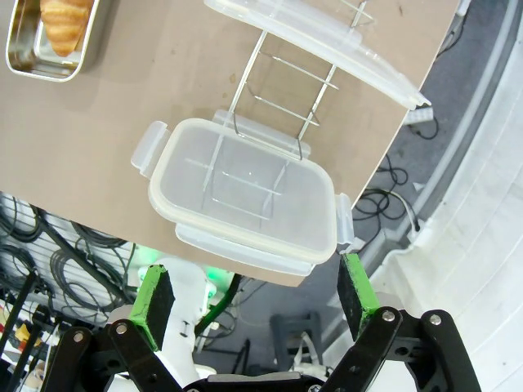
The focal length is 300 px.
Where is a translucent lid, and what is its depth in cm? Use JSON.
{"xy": [245, 197], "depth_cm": 27.2}
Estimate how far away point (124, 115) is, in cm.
34.0
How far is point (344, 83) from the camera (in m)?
0.328
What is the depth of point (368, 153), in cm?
37.9
